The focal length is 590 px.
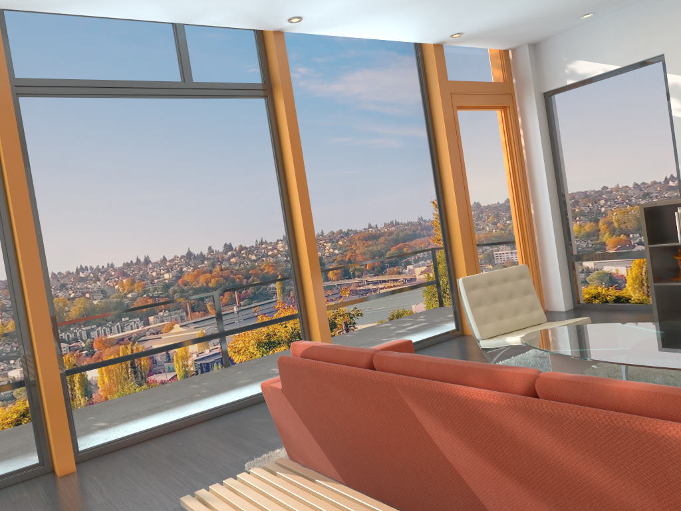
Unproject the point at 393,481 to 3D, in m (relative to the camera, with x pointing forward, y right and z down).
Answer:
(2.35, 0.21, 0.92)

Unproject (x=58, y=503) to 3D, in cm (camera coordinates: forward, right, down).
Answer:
(350, -167, 150)

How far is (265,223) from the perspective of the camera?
5190 millimetres

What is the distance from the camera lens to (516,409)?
1.68 metres

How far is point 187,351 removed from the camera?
4.72 m

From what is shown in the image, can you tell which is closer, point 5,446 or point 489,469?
point 489,469

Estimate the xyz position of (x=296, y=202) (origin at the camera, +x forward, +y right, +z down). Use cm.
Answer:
(521, -39, -42)

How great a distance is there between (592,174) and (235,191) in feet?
13.4

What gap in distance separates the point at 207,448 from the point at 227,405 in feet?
2.66

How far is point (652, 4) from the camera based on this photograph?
5797 millimetres

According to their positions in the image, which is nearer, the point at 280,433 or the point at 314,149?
the point at 280,433

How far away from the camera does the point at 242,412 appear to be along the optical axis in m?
4.82

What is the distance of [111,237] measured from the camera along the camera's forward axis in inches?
174

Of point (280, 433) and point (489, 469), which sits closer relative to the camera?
point (489, 469)

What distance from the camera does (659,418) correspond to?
1.42 meters

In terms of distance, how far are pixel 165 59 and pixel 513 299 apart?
3.42 metres

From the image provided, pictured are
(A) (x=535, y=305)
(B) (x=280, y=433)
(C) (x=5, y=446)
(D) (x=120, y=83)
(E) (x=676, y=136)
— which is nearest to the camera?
(B) (x=280, y=433)

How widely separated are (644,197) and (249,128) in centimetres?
416

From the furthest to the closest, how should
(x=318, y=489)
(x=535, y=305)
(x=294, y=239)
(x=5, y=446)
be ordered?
1. (x=294, y=239)
2. (x=535, y=305)
3. (x=5, y=446)
4. (x=318, y=489)

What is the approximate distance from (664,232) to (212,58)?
14.8 ft

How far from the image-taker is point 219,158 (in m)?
4.97

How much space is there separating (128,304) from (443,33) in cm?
399

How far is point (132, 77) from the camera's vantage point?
4.59m
